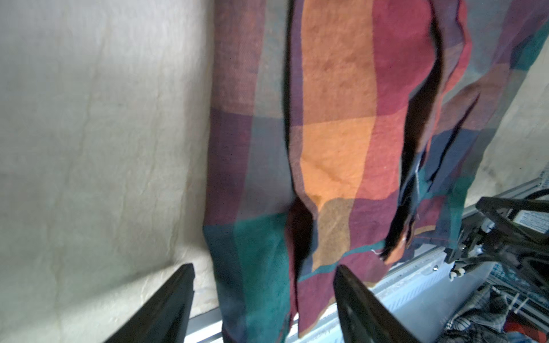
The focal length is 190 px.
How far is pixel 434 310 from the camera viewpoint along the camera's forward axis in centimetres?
38.7

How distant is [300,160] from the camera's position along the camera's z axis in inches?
3.70

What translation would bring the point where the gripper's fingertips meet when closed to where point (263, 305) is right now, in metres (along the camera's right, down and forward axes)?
(0.000, 0.016, 0.004)

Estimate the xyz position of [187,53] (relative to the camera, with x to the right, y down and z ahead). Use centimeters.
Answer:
(-3.0, -4.1, 7.6)

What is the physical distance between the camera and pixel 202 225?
10.3cm

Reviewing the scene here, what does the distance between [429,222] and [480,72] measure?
5.95 inches

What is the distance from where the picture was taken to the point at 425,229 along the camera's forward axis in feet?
0.686

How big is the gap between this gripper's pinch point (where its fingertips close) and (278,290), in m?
0.018

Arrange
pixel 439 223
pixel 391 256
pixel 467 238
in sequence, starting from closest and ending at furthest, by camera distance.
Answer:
pixel 391 256 < pixel 439 223 < pixel 467 238

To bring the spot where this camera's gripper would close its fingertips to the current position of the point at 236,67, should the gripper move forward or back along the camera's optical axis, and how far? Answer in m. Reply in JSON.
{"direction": "back", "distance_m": 0.024}

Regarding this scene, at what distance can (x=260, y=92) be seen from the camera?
0.250 ft

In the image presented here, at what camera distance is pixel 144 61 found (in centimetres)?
7.1

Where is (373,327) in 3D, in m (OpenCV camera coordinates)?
(0.038, 0.053, 0.067)

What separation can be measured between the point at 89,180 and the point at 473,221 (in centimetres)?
45.9

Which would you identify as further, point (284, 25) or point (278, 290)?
point (278, 290)

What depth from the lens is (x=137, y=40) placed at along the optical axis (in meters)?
0.069

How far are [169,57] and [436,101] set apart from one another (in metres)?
0.136

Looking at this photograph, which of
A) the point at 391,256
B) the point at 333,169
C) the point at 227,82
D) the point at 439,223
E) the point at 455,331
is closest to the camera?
the point at 227,82

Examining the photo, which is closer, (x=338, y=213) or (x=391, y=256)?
(x=338, y=213)

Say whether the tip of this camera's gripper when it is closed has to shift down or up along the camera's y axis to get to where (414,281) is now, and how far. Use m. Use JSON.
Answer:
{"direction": "down", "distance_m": 0.108}

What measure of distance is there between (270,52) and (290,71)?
1.1 centimetres

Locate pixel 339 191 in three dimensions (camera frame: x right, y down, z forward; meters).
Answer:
(0.044, 0.014, 0.111)

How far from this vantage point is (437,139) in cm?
16.0

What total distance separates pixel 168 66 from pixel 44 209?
7.0cm

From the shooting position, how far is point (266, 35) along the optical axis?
0.071 metres

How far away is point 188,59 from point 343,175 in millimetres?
91

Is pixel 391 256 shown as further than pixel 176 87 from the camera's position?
Yes
